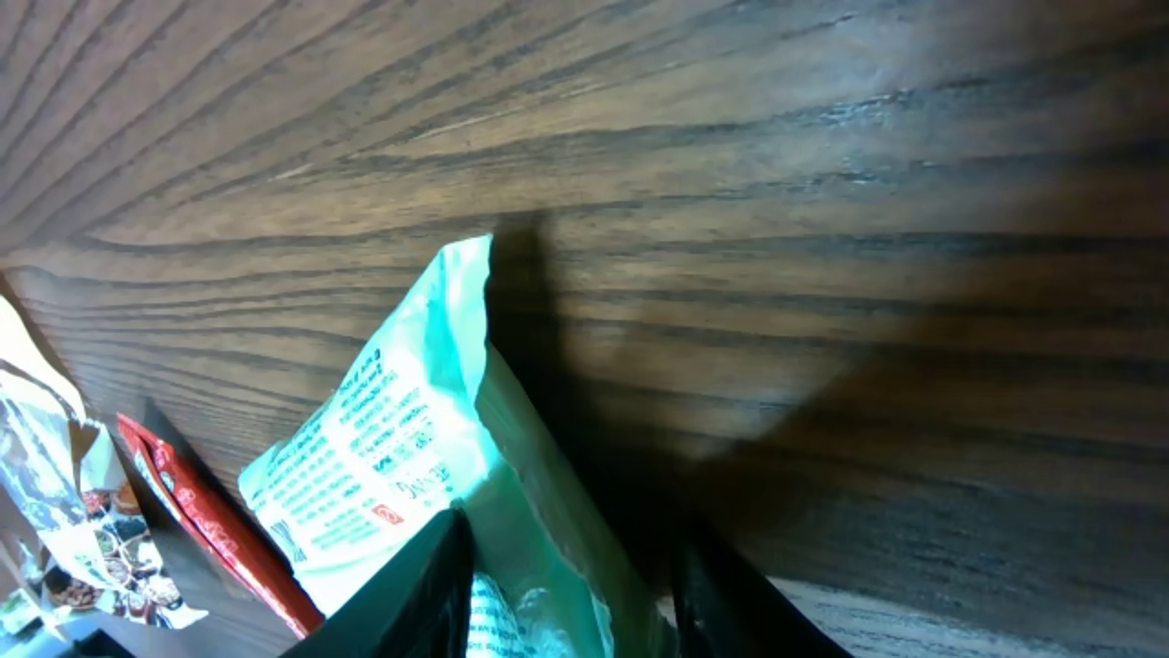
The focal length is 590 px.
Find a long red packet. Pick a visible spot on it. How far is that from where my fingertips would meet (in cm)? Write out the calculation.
Where the fingertips would meet: at (578, 544), depth ≈ 9.5 cm
Long red packet: at (196, 505), depth ≈ 20.7 cm
Ahead = object depth - fingertip depth = 20.7 - 9.5 = 11.2 cm
Right of the fingertips ≈ -13.5 cm
Down from the fingertips ≈ 2.8 cm
Distance = √(ahead² + right² + down²) = √(11.2² + (-13.5)² + 2.8²) = 17.8 cm
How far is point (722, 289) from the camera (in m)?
0.074
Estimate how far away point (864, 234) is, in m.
0.062
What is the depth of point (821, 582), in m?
0.087
